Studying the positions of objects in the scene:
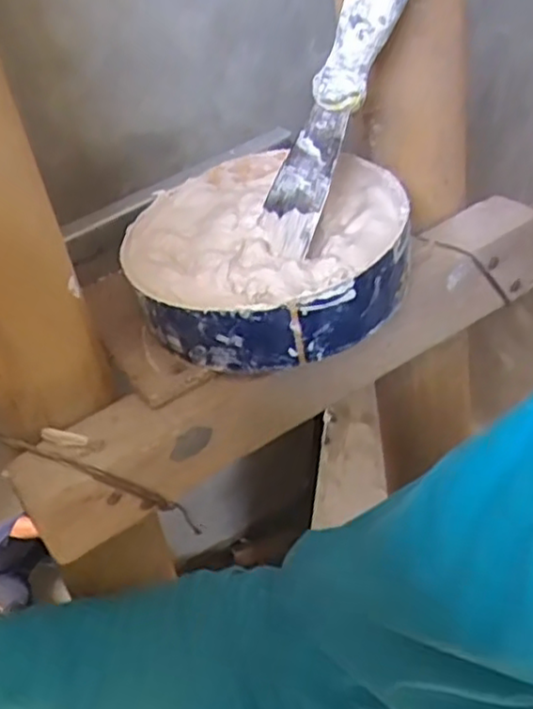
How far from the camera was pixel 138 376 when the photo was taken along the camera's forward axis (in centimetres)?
34.1

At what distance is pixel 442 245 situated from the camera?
39.7cm

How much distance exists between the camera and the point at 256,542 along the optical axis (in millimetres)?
634

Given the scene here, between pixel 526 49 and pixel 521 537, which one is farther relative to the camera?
pixel 526 49

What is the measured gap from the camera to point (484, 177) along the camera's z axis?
72.0 cm

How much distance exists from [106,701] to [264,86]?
1.245 feet

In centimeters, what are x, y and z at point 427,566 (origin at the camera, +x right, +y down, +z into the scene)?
(5.9, 7.9, 26.4)

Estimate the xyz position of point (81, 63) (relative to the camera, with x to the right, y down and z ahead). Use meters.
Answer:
(-0.102, -0.161, 0.381)

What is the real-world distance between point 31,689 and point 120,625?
5.1 centimetres

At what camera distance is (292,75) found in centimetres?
47.9

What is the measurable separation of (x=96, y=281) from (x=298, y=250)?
0.438ft

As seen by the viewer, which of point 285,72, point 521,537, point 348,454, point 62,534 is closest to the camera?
point 521,537

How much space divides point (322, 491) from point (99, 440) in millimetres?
1540

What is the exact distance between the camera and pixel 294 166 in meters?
0.364

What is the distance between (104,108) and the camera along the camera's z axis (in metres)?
0.404

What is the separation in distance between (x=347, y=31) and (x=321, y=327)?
140 millimetres

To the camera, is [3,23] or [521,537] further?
[3,23]

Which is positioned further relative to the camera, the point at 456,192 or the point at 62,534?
the point at 456,192

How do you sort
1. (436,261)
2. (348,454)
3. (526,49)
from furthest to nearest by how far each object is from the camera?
(348,454) > (526,49) > (436,261)

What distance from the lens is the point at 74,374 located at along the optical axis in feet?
1.070

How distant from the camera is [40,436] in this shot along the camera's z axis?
0.329 metres

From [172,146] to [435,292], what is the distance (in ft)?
0.627

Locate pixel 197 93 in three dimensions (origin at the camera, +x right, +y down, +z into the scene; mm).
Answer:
(-43, -165, 439)
